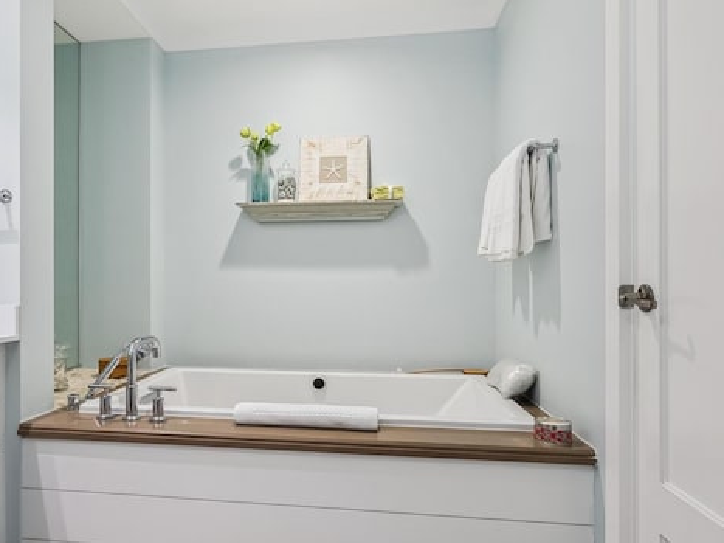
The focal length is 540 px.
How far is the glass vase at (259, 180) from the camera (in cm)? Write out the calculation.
Endpoints: (259, 153), (258, 202)
Physical span: about 27.0 cm
Apparent span = sqrt((259 - 258)^2 + (202 - 153)^2) = 49 px
Distance from the camera = focal length * physical span / apparent span = 540 * 27.0 / 49 = 297.6 cm
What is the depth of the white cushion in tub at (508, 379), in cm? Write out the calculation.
Endpoints: (486, 378), (536, 378)
Physical span: about 20.3 cm
Apparent span = 536 - 486 = 50 px
Distance from the camera = focal length * physical span / apparent span = 540 * 20.3 / 50 = 219.2 cm
